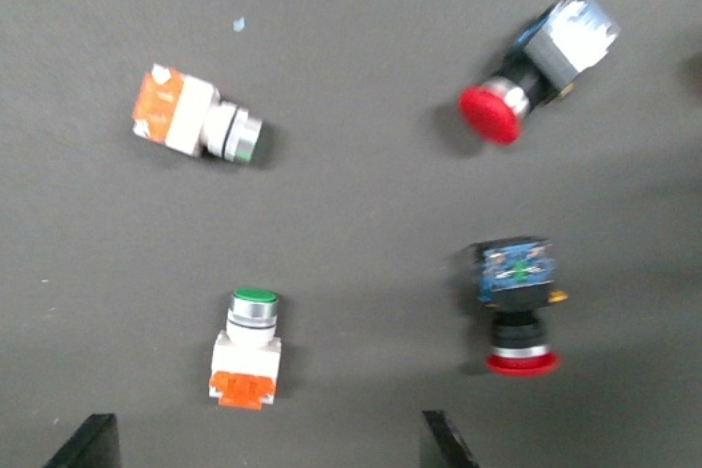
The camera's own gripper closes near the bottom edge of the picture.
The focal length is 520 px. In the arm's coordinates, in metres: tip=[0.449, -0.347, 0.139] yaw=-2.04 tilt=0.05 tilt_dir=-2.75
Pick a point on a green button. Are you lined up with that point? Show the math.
Green button: pixel (253, 295)
Going straight down, the gripper lands at: (277, 334)
Offset right in the picture ≈ -0.013 m
Offset up in the picture ≈ 0.023 m
Picture right, in the arm's axes = (cos(yaw), sin(yaw)) = (cos(-2.04), sin(-2.04)) = (-0.452, -0.892)
Picture up, in the arm's axes = (-sin(yaw), cos(yaw)) = (0.892, -0.452)
Move = offset right · picture right + offset up · picture up = -0.013 · (-0.452, -0.892) + 0.023 · (0.892, -0.452) = (0.026, 0.001) m
Target = tip + move = (0.449, -0.347) + (0.026, 0.001) = (0.475, -0.346) m
Length of the move = √(0.026² + 0.001²) = 0.026 m
Lined up (within 0.02 m)? 0.026 ≥ 0.02, so no
